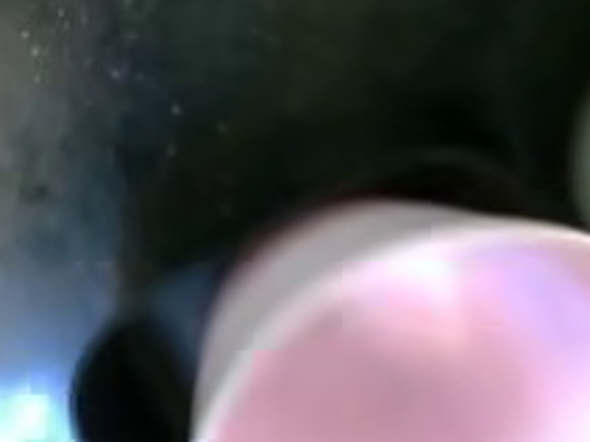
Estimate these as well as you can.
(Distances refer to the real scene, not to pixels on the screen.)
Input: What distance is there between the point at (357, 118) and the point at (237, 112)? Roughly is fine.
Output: Around 3 cm
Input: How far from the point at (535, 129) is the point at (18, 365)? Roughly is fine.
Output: Around 13 cm
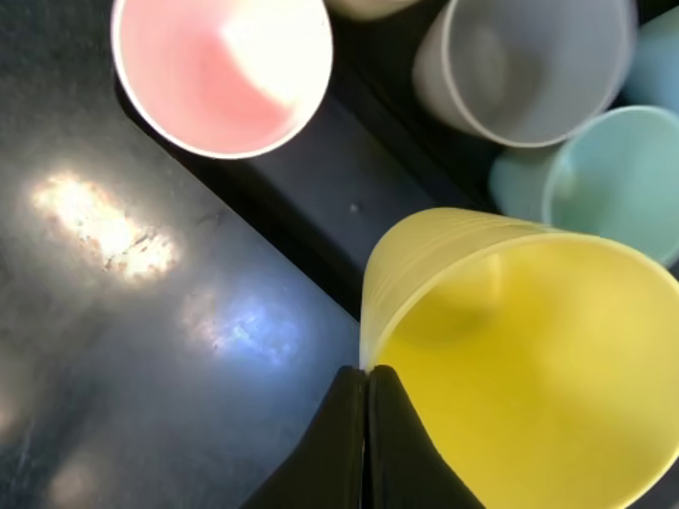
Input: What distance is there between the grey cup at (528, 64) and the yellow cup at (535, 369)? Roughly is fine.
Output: Around 18 cm
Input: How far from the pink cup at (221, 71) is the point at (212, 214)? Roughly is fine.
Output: Around 8 cm
